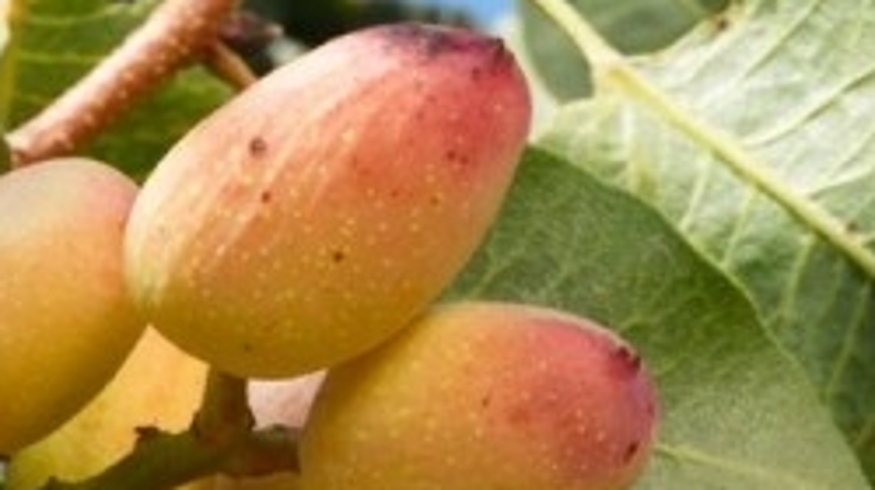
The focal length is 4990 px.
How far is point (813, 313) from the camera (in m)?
0.296
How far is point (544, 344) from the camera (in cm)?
25.0
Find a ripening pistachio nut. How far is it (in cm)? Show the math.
Location: (327, 197)
Edges: (152, 323), (516, 61)
Span in pixels = sqrt((516 - 152)**2 + (323 - 61)**2) = 448 px
Physical span ~ 2.2 cm
Distance from the camera = focal length * physical span / span in pixels = 4990 * 2.2 / 448 = 24.5 cm
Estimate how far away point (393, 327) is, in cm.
25.2
